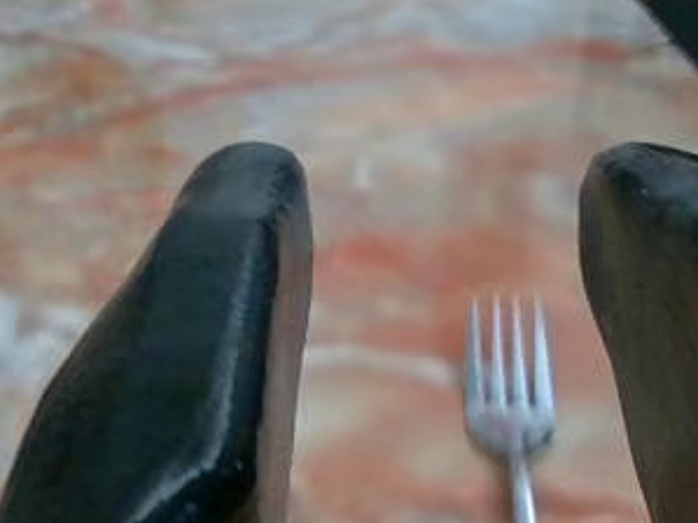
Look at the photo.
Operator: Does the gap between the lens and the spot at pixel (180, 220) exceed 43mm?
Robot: yes
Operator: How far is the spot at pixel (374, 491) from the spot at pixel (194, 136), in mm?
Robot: 250
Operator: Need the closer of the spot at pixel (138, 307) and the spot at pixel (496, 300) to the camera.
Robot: spot at pixel (138, 307)
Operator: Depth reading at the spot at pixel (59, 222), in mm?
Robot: 366
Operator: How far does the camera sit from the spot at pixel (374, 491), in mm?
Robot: 233
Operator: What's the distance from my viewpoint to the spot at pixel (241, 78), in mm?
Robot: 515
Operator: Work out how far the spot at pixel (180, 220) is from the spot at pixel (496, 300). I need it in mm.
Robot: 235
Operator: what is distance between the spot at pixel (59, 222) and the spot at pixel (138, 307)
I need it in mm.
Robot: 313
